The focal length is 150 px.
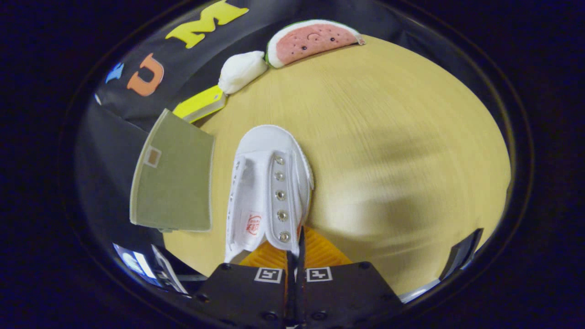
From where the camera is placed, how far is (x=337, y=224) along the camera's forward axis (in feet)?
0.47

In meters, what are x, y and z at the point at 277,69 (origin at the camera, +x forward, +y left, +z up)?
(0.342, 0.058, 0.340)

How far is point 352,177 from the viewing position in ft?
0.51

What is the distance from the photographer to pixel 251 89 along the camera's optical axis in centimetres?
35.8

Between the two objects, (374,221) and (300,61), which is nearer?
(374,221)

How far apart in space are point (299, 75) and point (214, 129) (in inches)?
11.00

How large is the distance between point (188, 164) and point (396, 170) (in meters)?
0.34

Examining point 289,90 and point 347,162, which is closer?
point 347,162

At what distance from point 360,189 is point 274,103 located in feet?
0.80

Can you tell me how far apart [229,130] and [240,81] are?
204 millimetres

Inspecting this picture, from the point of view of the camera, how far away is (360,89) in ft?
0.62

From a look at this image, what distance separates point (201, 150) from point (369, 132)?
32.8 centimetres

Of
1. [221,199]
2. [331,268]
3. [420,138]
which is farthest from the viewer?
[221,199]

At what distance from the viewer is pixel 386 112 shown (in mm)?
157

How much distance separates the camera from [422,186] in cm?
11.3

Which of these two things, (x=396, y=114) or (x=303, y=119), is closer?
(x=396, y=114)

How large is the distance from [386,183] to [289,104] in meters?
0.22

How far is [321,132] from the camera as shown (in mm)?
193

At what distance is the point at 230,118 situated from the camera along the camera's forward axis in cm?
33.5

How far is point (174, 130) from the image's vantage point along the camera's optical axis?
8.50 inches

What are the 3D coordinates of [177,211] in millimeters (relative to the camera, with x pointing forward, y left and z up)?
(179, 207, -86)

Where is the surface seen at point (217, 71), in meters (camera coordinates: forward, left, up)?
(0.483, 0.392, 0.545)

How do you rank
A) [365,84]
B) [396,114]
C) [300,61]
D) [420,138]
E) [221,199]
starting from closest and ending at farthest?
[420,138]
[396,114]
[365,84]
[221,199]
[300,61]
